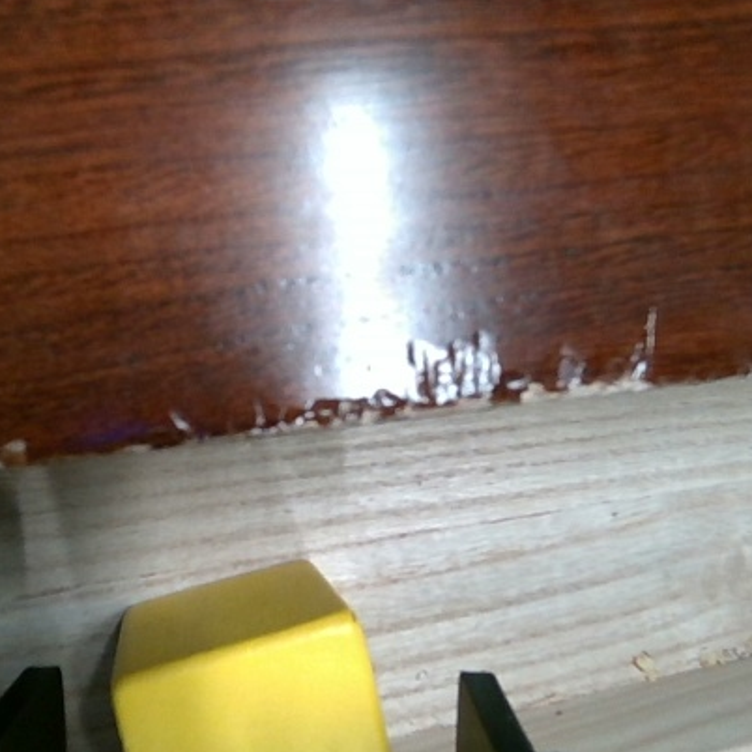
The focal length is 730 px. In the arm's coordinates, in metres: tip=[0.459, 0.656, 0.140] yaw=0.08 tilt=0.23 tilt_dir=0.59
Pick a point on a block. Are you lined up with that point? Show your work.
Block: at (247, 689)
Spot straight below the gripper: (267, 694)
Gap right in the picture: about -0.008 m
Gap up in the picture: about 0.012 m
Picture right, in the arm's axes = (cos(yaw), sin(yaw)) = (cos(0.08), sin(0.08)) = (0.997, 0.080)
Picture up, in the arm's axes = (-sin(yaw), cos(yaw)) = (-0.080, 0.997)
Move = gap right * picture right + gap up * picture up = -0.008 * (0.997, 0.080) + 0.012 * (-0.080, 0.997) = (-0.009, 0.011) m
Target = tip + move = (0.459, 0.656) + (-0.009, 0.011) = (0.450, 0.667) m
Distance to move = sqrt((-0.009)^2 + 0.011^2) = 0.014 m
Lined up (within 0.02 m)? 0.014 < 0.02, so yes
